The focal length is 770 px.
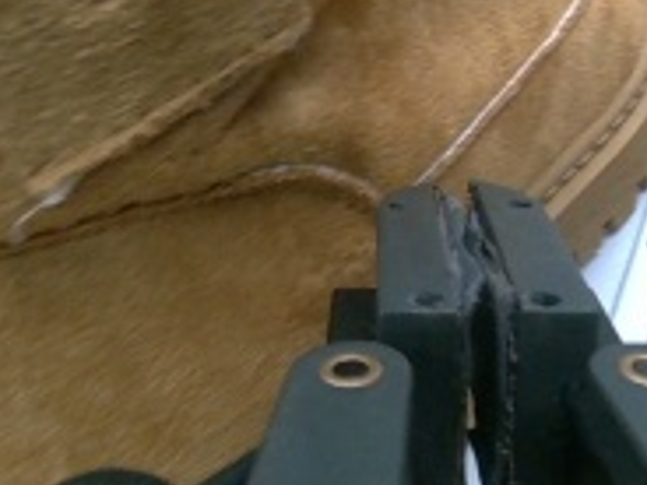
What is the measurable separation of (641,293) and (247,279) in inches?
3.91

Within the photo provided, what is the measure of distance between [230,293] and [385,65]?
5.3cm

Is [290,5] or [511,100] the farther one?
[511,100]

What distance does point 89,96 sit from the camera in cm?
11.7

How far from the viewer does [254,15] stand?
0.411 ft

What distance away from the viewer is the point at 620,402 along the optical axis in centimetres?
6.5

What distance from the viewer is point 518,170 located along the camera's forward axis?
0.168 meters

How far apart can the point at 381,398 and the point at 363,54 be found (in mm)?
92

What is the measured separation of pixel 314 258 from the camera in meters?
0.138

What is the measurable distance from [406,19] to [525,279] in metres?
0.083

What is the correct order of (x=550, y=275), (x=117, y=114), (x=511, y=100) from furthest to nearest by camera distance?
(x=511, y=100) → (x=117, y=114) → (x=550, y=275)

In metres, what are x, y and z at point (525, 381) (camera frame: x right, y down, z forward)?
(0.021, 0.014, 0.078)

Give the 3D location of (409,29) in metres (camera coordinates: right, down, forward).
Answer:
(0.017, -0.043, 0.151)

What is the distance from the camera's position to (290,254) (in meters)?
0.141

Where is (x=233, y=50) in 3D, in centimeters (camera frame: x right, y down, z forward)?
(-1.4, -3.1, 12.5)

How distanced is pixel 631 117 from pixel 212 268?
4.61 inches

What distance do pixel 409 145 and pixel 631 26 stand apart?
0.273ft

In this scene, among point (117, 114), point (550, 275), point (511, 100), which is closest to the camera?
point (550, 275)

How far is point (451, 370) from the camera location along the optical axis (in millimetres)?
80

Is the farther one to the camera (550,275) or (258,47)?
(258,47)

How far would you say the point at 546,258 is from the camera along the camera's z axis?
8.8cm

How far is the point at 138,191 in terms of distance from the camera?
12.5cm
